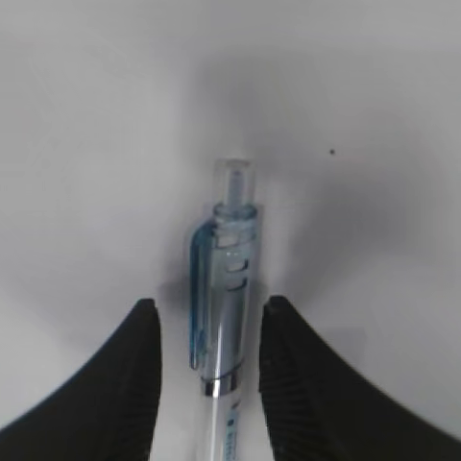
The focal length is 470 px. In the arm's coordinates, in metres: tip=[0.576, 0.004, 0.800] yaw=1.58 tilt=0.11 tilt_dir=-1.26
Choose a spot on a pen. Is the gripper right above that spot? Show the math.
Pen: at (228, 287)
Where the gripper would land: (207, 311)
Gap right in the picture ~ 0.005 m
Gap up in the picture ~ 0.007 m
Picture right, in the arm's axes = (cos(yaw), sin(yaw)) = (cos(1.58), sin(1.58)) = (-0.009, 1.000)
Picture up, in the arm's axes = (-sin(yaw), cos(yaw)) = (-1.000, -0.009)
Move = gap right * picture right + gap up * picture up = 0.005 * (-0.009, 1.000) + 0.007 * (-1.000, -0.009) = (-0.007, 0.005) m
Target = tip + move = (0.576, 0.004) + (-0.007, 0.005) = (0.569, 0.009) m
Length of the move = sqrt((-0.007)**2 + 0.005**2) = 0.009 m
Lined up (within 0.02 m)? 0.009 < 0.02, so yes
